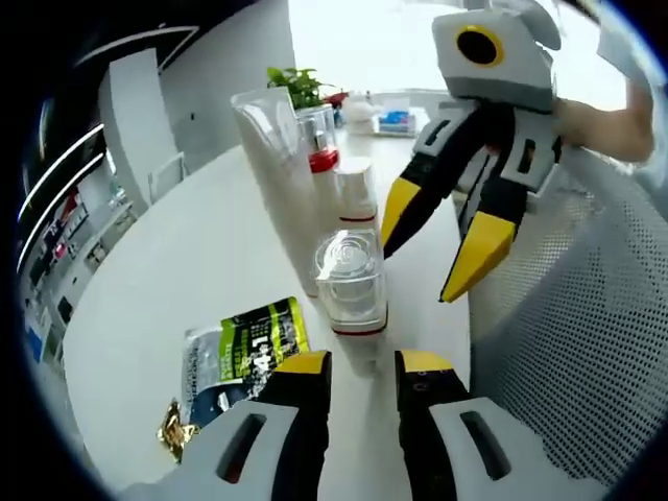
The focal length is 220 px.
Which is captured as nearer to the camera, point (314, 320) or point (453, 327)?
point (453, 327)

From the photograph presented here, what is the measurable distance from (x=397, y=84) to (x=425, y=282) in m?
2.192

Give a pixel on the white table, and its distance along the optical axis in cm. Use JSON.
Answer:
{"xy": [176, 282], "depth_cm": 26.7}

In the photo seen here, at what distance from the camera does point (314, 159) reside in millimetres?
149

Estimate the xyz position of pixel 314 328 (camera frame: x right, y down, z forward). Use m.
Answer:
(-0.037, 0.066, 0.194)

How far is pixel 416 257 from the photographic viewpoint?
9.51 inches

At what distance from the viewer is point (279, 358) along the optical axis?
0.563 ft

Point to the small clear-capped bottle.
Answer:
(352, 287)

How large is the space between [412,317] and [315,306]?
9.3 cm

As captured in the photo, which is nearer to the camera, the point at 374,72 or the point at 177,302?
the point at 177,302

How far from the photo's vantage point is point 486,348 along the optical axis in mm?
156

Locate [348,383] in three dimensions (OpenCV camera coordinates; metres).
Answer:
(-0.006, 0.100, 0.154)

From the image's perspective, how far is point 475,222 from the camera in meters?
0.091

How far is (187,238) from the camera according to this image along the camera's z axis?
36.0 cm

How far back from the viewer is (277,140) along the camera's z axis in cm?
10.0

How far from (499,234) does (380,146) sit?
56.7cm

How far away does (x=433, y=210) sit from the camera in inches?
5.04

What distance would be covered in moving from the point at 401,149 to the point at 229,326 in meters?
0.545

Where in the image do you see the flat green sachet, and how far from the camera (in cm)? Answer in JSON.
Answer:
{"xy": [246, 350], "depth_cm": 17.9}

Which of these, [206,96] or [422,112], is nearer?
[422,112]
